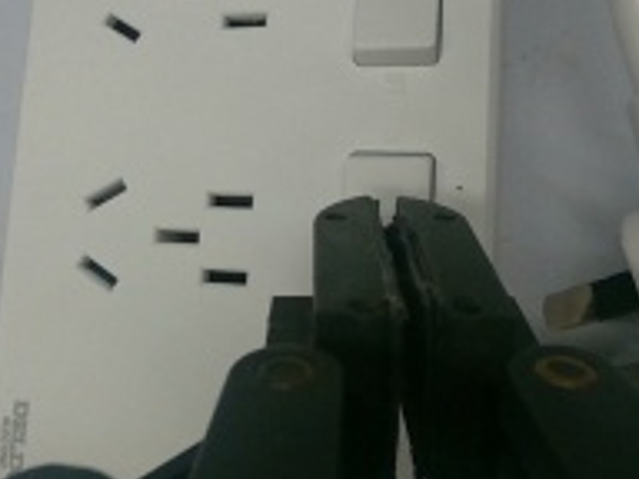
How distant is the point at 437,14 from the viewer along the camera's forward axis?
11.3 centimetres

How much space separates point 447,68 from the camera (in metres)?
0.113

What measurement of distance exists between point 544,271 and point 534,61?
0.039 m

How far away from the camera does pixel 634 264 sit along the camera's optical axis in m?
0.100

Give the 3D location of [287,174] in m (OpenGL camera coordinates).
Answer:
(-0.005, 0.011, -0.119)

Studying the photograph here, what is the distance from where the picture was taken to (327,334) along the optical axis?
74mm

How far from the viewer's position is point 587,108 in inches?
5.14

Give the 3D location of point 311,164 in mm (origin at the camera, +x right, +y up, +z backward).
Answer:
(-1, 12, -118)

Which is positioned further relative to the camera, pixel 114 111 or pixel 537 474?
pixel 114 111

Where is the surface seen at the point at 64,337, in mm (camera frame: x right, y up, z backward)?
(-44, -17, -126)

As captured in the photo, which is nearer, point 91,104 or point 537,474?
point 537,474

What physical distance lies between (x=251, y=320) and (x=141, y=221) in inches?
1.05

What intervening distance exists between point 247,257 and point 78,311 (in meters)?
0.033

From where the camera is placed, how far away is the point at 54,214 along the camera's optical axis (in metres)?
0.129

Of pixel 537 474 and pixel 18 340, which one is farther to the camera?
pixel 18 340

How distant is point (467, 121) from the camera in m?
0.112

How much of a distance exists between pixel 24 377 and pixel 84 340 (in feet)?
0.044

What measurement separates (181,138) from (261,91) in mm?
16

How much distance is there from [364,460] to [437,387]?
0.035ft

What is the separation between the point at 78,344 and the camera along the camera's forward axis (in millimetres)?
126

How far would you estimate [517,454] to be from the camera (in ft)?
0.214
